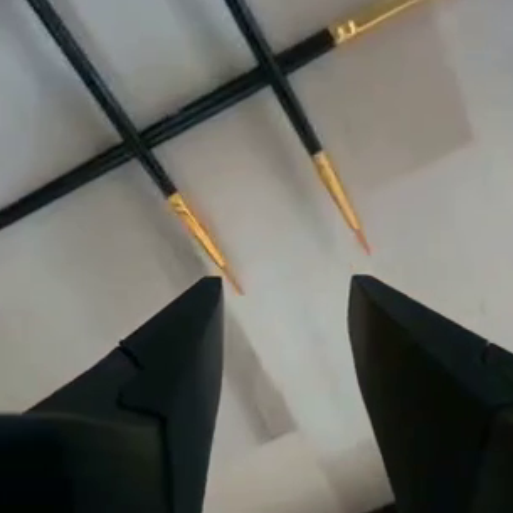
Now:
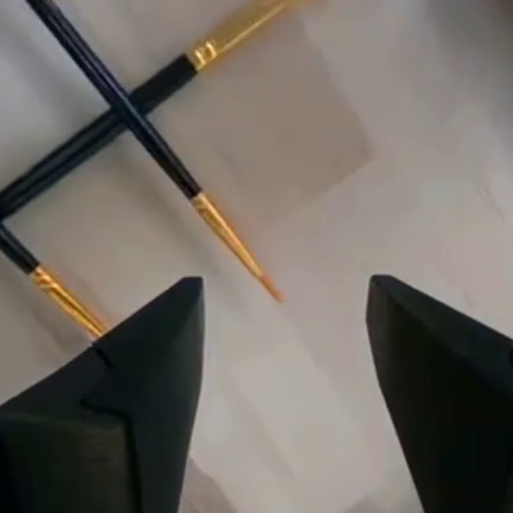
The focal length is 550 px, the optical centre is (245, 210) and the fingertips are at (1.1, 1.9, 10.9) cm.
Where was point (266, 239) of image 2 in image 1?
[366, 200]
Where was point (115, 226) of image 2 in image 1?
[242, 168]
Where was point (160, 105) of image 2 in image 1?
[299, 69]
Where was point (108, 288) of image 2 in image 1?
[228, 222]
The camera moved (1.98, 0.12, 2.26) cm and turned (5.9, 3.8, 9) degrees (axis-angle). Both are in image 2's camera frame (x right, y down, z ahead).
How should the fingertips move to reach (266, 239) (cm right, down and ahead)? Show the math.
Same point in image 1: (366, 200)
Lens distortion: small
Without the rotation = (366, 200) rotated by (-5.9, -3.8, -9) degrees = (330, 241)
Shift in x = 330 - 266 = 64 px
Pixels from centre = 330 - 245 = 85 px
Depth = (focal length * move right - pixels from centre * move ahead) / shift = (550 * 1.98 - 85 * 2.26) / 64 = (1089 - 192.1) / 64 = 896.9 / 64 = 14.0 cm
Right of the camera = (x - centre x) * depth / focal length = (266 - 245) * 14.0 / 550 = 0.5 cm
Down from the camera = (y - centre y) * depth / focal length = (239 - 210) * 14.0 / 550 = 0.7 cm
From the fingertips = (right, down, depth) - fingertips = (0.5, 0.7, 14.0) - (1.1, 1.9, 10.9) = (-0.6, -1.2, 3.1) cm
Between the fingers? no
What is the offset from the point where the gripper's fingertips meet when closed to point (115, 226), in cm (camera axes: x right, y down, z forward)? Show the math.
Same point in image 1: (242, 168)
Lens distortion: small
Without the rotation = (242, 168) rotated by (-5.9, -3.8, -9) degrees = (204, 228)
Shift in x = 204 - 115 = 89 px
Pixels from centre = 204 - 245 = -41 px
Depth = (focal length * move right - pixels from centre * move ahead) / shift = (550 * 1.98 - (-41) * 2.26) / 89 = (1089 - (-92.66)) / 89 = 1181.66 / 89 = 13.3 cm
Right of the camera = (x - centre x) * depth / focal length = (115 - 245) * 13.3 / 550 = -3.1 cm
Down from the camera = (y - centre y) * depth / focal length = (226 - 210) * 13.3 / 550 = 0.4 cm
From the fingertips = (right, down, depth) - fingertips = (-3.1, 0.4, 13.3) - (1.1, 1.9, 10.9) = (-4.2, -1.5, 2.4) cm
Between the fingers? no
